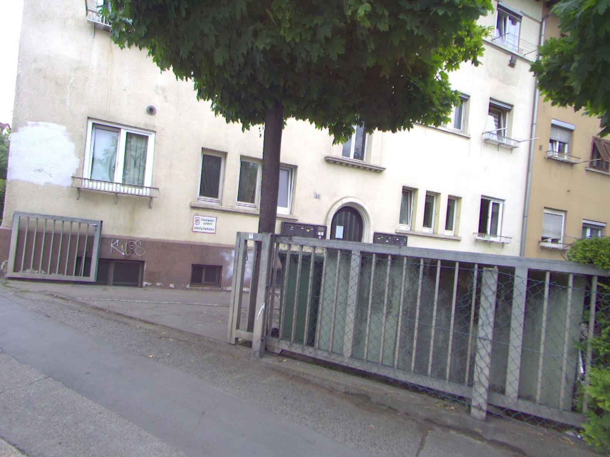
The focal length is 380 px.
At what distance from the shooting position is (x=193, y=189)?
7.83m

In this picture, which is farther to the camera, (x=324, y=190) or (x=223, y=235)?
(x=324, y=190)

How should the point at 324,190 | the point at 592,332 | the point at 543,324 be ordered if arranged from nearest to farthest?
1. the point at 543,324
2. the point at 592,332
3. the point at 324,190

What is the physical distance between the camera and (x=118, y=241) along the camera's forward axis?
23.2ft

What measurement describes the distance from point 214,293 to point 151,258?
1454 mm

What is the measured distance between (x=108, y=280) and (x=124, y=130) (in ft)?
9.42

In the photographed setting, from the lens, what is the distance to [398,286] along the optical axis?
134 inches

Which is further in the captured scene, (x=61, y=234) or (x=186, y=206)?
(x=186, y=206)

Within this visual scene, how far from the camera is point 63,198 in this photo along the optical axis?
6726 millimetres

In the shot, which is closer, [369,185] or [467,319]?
[467,319]

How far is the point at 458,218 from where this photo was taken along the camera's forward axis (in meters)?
11.5

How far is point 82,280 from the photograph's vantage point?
6.67 meters

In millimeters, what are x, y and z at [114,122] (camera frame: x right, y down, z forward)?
(-3650, -1953, 7104)

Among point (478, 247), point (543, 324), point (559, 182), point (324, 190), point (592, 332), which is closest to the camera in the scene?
point (543, 324)

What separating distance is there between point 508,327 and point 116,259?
662cm

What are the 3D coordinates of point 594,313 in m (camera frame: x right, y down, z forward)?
(2.03, 0.58, 2.70)

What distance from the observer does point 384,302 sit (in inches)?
136

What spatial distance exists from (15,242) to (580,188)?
54.9ft

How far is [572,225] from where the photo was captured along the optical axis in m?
13.7

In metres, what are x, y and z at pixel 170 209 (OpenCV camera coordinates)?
(-2.75, -0.38, 7.60)

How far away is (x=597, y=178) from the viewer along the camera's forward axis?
1424cm

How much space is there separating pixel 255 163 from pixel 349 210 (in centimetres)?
271

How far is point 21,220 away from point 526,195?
1386 centimetres
